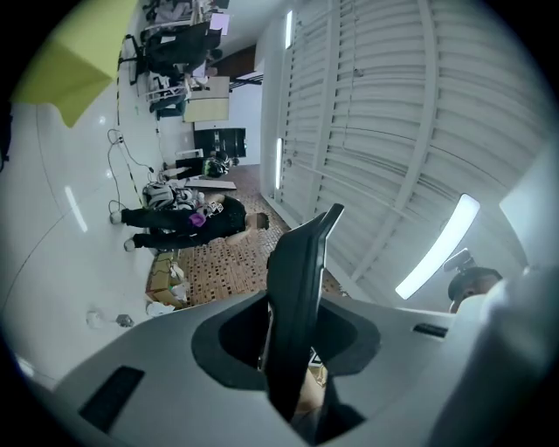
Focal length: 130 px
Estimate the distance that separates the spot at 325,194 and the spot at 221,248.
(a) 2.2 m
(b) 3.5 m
(a) 2.2 m

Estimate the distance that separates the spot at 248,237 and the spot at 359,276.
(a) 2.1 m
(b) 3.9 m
(a) 2.1 m

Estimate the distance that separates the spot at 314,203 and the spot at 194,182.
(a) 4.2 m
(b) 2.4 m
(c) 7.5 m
(a) 4.2 m

